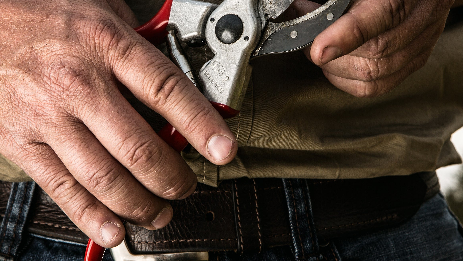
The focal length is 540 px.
Q: Where along the depth axis is the pruning shears, counting from the camera? Reply in plain English.
A: I'd estimate 27.0 centimetres.
Q: Quick check: how far is the pruning shears at pixel <241, 31> from the metal belt buckle at pixel <154, 258>? Reply in plain English.
A: roughly 13.9 centimetres
